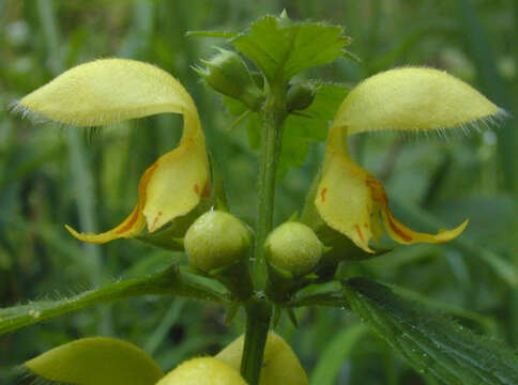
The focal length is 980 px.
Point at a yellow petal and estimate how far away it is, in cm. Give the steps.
Position in the image: (107, 93)
Opposite edges: (19, 102), (184, 89)
Size in the image = √((184 − 19)² + (102 − 89)²) = 166 px
True size ≈ 1.2 cm
Depth = focal length × true size ÷ size in the image = 980 × 1.2 ÷ 166 = 7.1 cm
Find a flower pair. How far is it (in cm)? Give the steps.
Position in the image: (189, 157)
Opposite edges: (18, 106), (493, 114)
Size in the image = √((493 − 18)² + (114 − 106)²) = 475 px
True size ≈ 3.6 cm
Depth = focal length × true size ÷ size in the image = 980 × 3.6 ÷ 475 = 7.4 cm
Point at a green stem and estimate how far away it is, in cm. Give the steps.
Position in the image: (269, 176)
Opposite edges: (258, 288), (277, 87)
Size in the image = √((277 − 258)² + (288 − 87)²) = 202 px
True size ≈ 1.6 cm
Depth = focal length × true size ÷ size in the image = 980 × 1.6 ÷ 202 = 7.8 cm
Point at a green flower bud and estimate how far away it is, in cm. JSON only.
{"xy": [231, 78], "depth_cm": 7.7}
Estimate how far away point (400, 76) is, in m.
0.07
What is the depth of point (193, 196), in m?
0.07
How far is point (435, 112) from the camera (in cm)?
7.4
